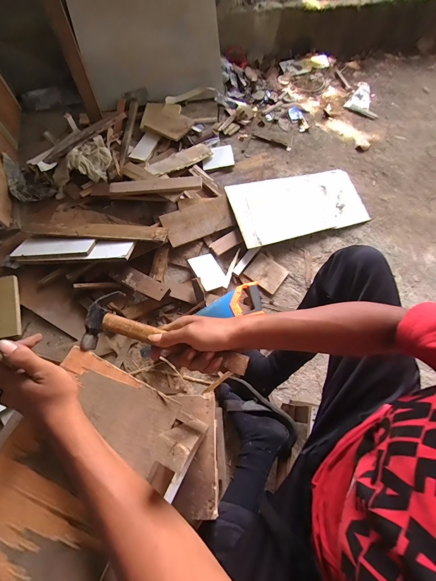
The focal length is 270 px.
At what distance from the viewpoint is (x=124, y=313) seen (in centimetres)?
89.9

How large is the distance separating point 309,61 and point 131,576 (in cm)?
195.8

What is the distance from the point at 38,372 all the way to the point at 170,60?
164.0 cm

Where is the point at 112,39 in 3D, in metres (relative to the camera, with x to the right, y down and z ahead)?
(-0.532, -1.265, 1.370)

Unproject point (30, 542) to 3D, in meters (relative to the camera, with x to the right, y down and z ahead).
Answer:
(-0.219, 0.293, 0.317)

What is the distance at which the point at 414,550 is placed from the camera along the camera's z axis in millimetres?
190

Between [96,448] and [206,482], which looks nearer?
[96,448]

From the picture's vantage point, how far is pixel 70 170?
1.048m

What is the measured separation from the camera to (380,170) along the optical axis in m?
1.191

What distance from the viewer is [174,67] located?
1.391m

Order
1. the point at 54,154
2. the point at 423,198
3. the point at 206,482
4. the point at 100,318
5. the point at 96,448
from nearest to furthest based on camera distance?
the point at 96,448 < the point at 100,318 < the point at 206,482 < the point at 54,154 < the point at 423,198

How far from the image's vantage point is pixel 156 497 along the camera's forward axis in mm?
306

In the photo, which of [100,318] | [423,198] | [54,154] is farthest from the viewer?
[423,198]

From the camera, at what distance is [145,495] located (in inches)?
11.48

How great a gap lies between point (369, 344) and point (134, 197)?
3.081 ft

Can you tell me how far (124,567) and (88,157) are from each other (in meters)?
1.177

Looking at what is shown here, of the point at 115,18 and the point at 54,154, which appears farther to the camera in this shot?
the point at 115,18

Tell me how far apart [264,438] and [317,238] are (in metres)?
0.752

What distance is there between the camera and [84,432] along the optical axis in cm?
32.1

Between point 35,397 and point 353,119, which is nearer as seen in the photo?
point 35,397

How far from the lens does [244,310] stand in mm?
898

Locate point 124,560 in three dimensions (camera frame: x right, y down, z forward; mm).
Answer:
(-85, 248, 249)

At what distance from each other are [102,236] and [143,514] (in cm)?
82.3
